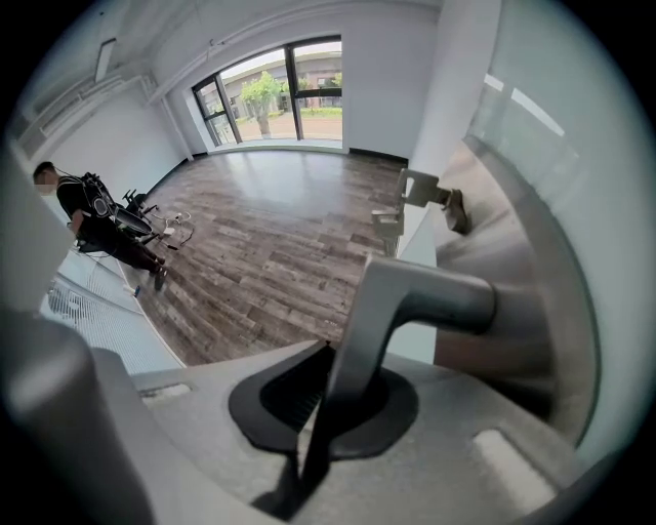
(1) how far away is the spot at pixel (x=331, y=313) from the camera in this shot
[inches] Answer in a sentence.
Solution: Along the camera's viewing axis, the spot at pixel (x=331, y=313) is 41.4 inches out.
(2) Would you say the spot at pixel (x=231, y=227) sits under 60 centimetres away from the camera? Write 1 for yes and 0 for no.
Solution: 0
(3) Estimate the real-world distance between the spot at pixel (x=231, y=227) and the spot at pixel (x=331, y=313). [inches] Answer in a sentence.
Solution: The estimated distance from the spot at pixel (x=331, y=313) to the spot at pixel (x=231, y=227) is 54.0 inches.
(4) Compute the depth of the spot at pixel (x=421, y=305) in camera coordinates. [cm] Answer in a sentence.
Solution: The distance between the lens and the spot at pixel (x=421, y=305) is 6.0 centimetres.
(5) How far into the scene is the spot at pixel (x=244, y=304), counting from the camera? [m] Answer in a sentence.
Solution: Along the camera's viewing axis, the spot at pixel (x=244, y=304) is 1.076 metres out.
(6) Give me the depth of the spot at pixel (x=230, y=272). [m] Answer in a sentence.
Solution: The depth of the spot at pixel (x=230, y=272) is 1.212 metres.
